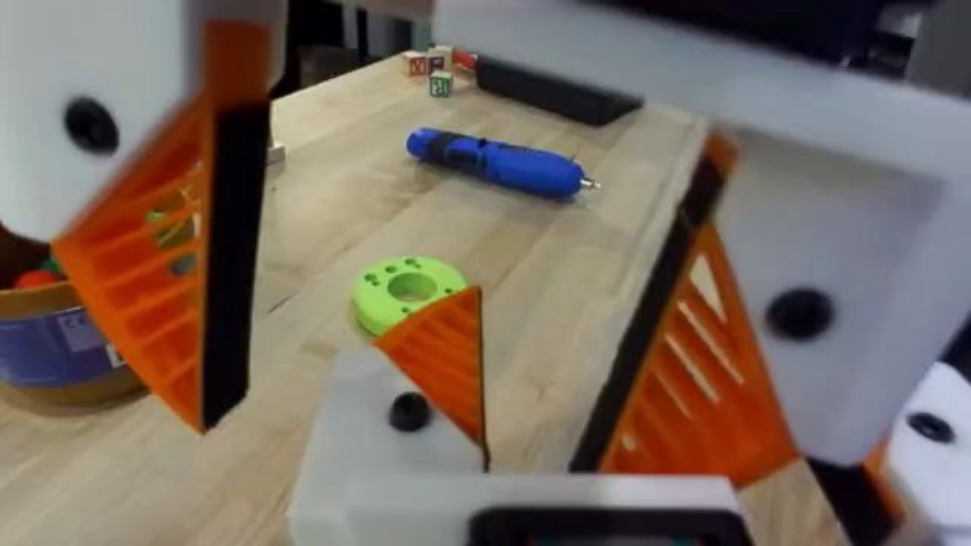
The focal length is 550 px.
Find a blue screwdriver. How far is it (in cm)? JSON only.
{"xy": [534, 172], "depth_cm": 57.9}
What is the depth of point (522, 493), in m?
0.084
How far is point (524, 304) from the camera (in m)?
0.450
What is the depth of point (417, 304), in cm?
40.7
